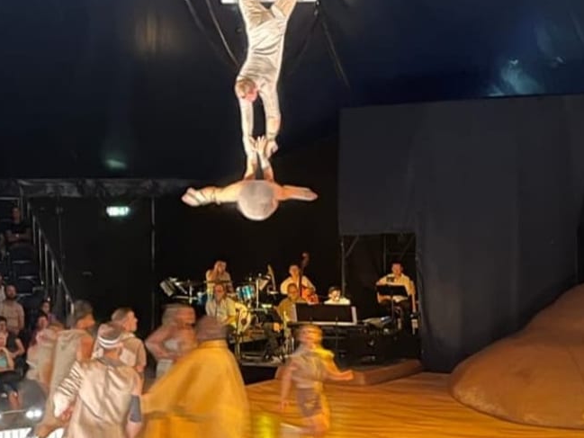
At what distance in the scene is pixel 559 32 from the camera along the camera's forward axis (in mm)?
14130

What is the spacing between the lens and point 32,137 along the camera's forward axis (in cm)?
1661

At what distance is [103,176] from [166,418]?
11.0m

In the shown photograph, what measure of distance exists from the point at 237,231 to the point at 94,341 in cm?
1139

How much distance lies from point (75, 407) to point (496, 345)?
7.02 m

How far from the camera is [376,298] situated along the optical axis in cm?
1831

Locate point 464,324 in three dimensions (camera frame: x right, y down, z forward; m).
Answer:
(2.15, 1.31, 15.09)

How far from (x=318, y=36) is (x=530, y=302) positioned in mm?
4358

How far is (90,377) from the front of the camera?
7.37 m

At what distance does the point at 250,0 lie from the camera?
37.6 ft

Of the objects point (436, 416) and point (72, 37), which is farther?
point (72, 37)

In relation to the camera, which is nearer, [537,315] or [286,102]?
[537,315]

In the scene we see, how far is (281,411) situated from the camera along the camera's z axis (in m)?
12.4

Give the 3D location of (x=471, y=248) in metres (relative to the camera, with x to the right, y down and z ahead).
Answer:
(2.23, 0.37, 15.04)

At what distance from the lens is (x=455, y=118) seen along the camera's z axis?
598 inches

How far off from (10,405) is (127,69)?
17.9ft

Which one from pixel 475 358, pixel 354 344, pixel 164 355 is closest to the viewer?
pixel 164 355

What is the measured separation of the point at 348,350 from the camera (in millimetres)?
16727

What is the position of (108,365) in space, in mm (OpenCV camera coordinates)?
(-1123, 897, 7397)

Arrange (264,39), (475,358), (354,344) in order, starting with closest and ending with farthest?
(264,39), (475,358), (354,344)

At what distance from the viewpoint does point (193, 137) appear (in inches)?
682

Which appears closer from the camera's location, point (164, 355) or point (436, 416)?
point (164, 355)

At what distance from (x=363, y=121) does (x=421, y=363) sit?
3.21 meters
